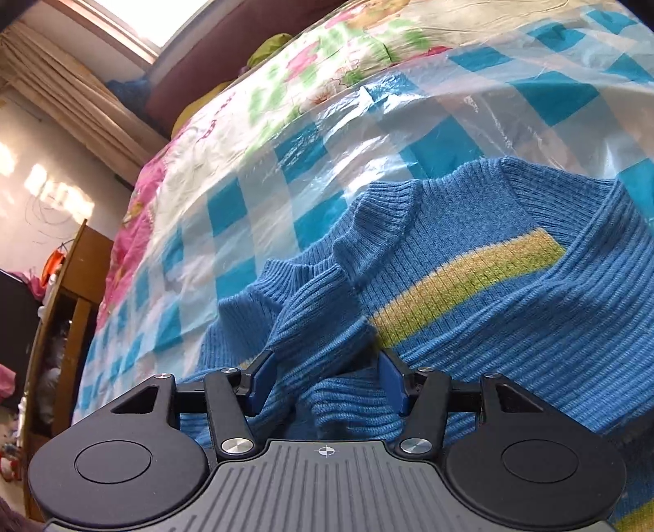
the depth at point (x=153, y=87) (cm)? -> roughly 153.2 centimetres
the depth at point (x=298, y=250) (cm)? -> roughly 25.3 centimetres
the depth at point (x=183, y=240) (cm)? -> roughly 36.6 centimetres
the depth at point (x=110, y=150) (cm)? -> roughly 158.7 centimetres
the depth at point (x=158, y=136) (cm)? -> roughly 169.3 centimetres
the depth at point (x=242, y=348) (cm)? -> roughly 22.8 centimetres
